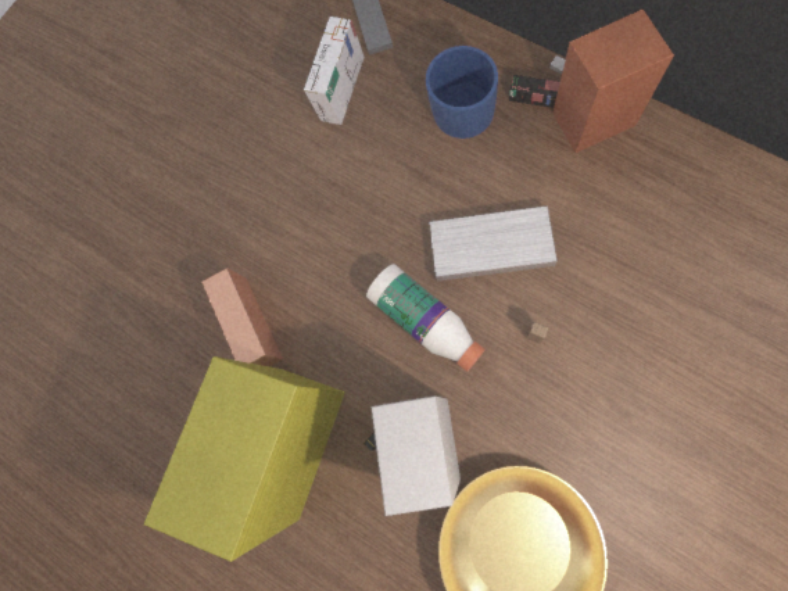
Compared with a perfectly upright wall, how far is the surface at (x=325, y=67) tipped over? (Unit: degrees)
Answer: 89 degrees.
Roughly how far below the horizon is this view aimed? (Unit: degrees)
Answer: 76 degrees.
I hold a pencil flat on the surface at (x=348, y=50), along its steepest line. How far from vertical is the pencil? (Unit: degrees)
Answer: 1 degree.
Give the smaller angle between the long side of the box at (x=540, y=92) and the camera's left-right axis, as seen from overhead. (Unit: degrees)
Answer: 14 degrees.
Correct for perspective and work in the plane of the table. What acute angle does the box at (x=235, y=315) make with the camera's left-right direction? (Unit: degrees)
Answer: 63 degrees.
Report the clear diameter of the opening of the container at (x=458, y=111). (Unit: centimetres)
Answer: 7.1 cm.
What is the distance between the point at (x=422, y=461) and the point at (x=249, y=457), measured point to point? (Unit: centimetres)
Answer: 13.5 cm.
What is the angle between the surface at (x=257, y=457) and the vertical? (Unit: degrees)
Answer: 90 degrees.
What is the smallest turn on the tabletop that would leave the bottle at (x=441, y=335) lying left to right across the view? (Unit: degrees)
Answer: 41 degrees.
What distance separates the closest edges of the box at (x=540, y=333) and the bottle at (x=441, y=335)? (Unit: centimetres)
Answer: 4.6 cm.
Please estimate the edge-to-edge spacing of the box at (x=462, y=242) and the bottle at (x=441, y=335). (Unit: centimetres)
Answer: 1.8 cm.
